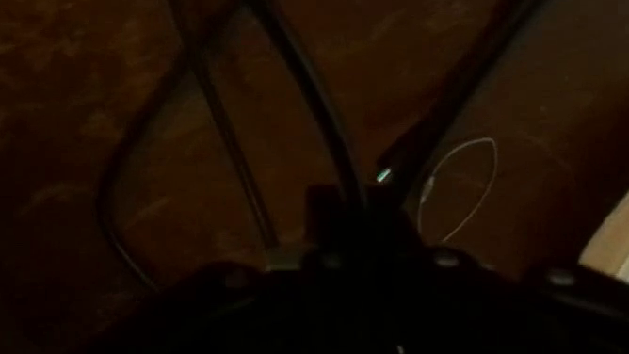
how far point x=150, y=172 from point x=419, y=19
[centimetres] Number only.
13.0
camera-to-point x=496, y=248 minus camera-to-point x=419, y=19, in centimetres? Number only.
6.1
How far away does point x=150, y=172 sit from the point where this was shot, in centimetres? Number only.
29.7
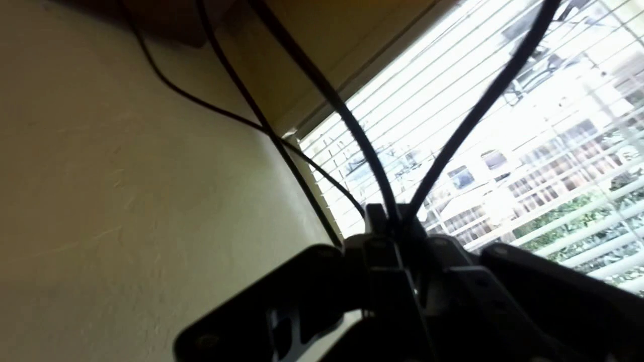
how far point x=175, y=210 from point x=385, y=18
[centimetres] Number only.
38.5
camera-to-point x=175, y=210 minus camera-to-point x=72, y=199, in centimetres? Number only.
8.0
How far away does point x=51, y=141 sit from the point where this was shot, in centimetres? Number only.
32.3
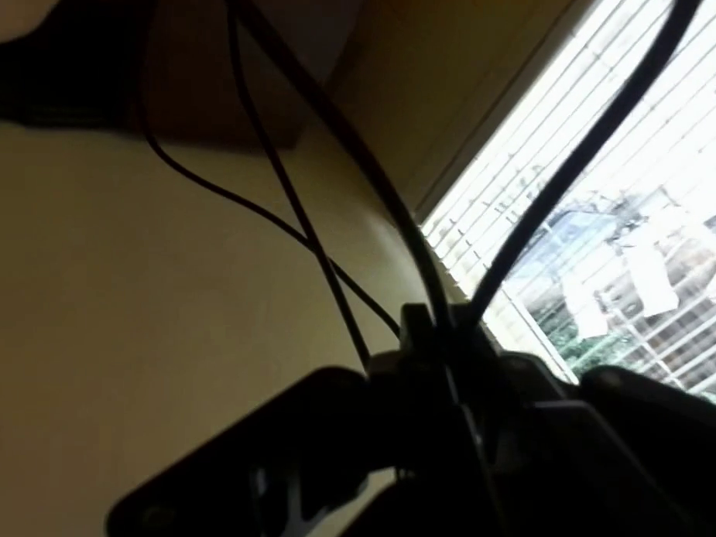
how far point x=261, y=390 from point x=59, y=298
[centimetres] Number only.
18.7
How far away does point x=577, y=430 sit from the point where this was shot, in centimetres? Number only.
9.8
